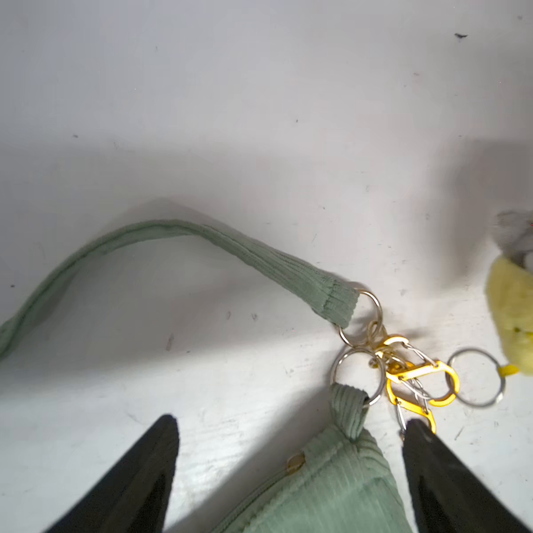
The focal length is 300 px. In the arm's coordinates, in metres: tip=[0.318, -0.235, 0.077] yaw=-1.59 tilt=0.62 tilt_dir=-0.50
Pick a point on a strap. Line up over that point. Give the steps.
Strap: at (326, 293)
Where the gripper would land: (253, 372)
Offset right in the picture ≈ 0.038 m
Offset up in the picture ≈ 0.039 m
Picture right, in the arm's axes = (cos(yaw), sin(yaw)) = (cos(-1.59), sin(-1.59)) = (-0.019, -1.000)
Picture up, in the arm's axes = (-sin(yaw), cos(yaw)) = (1.000, -0.019)
Move = offset right × picture right + offset up × picture up = 0.038 × (-0.019, -1.000) + 0.039 × (1.000, -0.019) = (0.038, -0.039) m
New position = tip + move = (0.318, -0.235) + (0.038, -0.039) = (0.356, -0.274) m
Distance to move = √(0.038² + (-0.039)²) = 0.054 m
Lined up before moving (within 0.02 m)? 0.054 ≥ 0.02, so no
